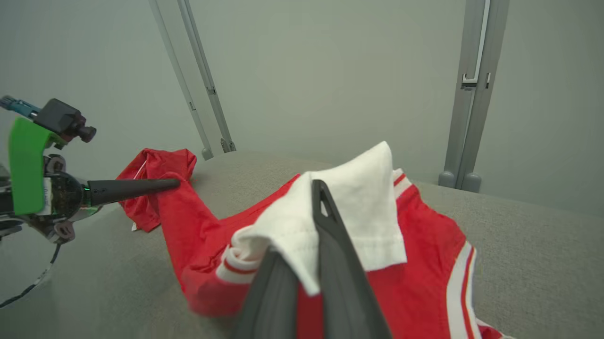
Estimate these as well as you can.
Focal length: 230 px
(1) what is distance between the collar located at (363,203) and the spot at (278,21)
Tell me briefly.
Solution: About 68.8 cm.
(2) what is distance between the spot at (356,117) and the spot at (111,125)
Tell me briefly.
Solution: About 73.9 cm.
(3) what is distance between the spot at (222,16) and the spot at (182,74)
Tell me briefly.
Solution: About 24.8 cm.
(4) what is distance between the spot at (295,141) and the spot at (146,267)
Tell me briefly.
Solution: About 60.9 cm.
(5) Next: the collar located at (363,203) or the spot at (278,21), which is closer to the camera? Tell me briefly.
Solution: The collar located at (363,203), it seems.
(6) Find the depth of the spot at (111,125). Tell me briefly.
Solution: Depth: 68.9 cm.
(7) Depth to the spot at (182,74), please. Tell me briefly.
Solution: Maybe 83.1 cm.
